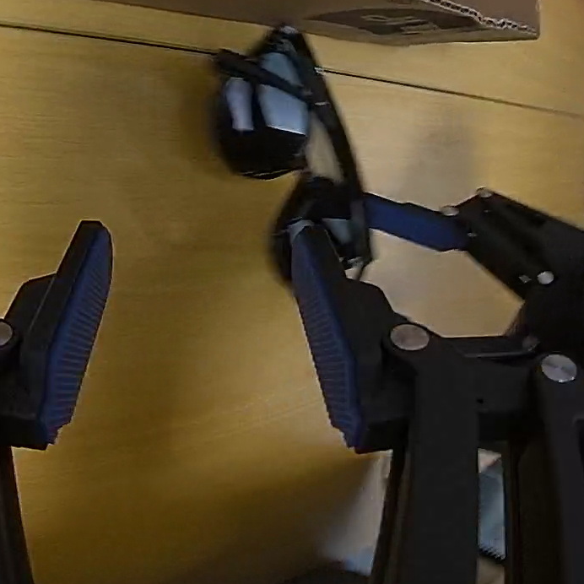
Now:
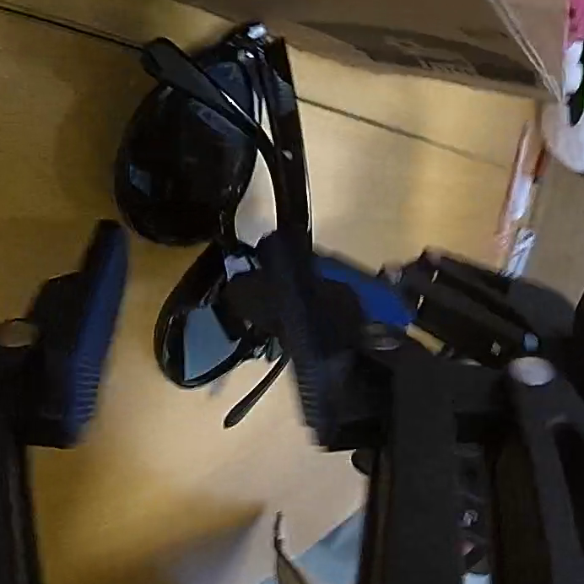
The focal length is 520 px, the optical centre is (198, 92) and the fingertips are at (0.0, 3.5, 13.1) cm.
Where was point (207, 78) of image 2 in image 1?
[263, 70]
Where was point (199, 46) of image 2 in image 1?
[254, 48]
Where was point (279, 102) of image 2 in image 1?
[318, 81]
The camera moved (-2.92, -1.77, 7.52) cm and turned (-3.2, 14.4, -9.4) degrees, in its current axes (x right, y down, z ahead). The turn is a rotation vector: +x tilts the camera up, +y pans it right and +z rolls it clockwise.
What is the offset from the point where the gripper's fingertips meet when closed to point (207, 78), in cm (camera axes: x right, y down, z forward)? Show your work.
Same point in image 1: (263, 70)
Lens distortion: small
Corrected for the turn = (263, 70) rotated by (3.2, -14.4, 9.4) degrees = (137, 41)
Shift in x = 137 - 207 = -70 px
Pixels from centre = 137 - 198 = -61 px
Depth = (focal length * move right - pixels from centre * move ahead) / shift = (520 * (-2.92) - (-61) * 7.52) / (-70) = (-1518.4 - (-458.72)) / (-70) = -1059.68 / (-70) = 15.1 cm
Right of the camera = (x - centre x) * depth / focal length = (207 - 198) * 15.1 / 520 = 0.3 cm
Down from the camera = (y - centre y) * depth / focal length = (78 - 92) * 15.1 / 520 = -0.4 cm
Offset = (right, down, depth) - fingertips = (0.3, -0.4, 15.1) - (0.0, 3.5, 13.1) = (0.3, -3.9, 2.0) cm
Between the fingers? no
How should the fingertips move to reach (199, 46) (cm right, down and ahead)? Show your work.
Same point in image 1: (254, 48)
Lens distortion: small
Corrected for the turn = (254, 48) rotated by (3.2, -14.4, 9.4) degrees = (132, 17)
Shift in x = 132 - 199 = -67 px
Pixels from centre = 132 - 198 = -66 px
Depth = (focal length * move right - pixels from centre * move ahead) / shift = (520 * (-2.92) - (-66) * 7.52) / (-67) = (-1518.4 - (-496.32)) / (-67) = -1022.08 / (-67) = 15.3 cm
Right of the camera = (x - centre x) * depth / focal length = (199 - 198) * 15.3 / 520 = 0.0 cm
Down from the camera = (y - centre y) * depth / focal length = (46 - 92) * 15.3 / 520 = -1.4 cm
Offset = (right, down, depth) - fingertips = (0.0, -1.4, 15.3) - (0.0, 3.5, 13.1) = (0.0, -4.9, 2.2) cm
Between the fingers? no
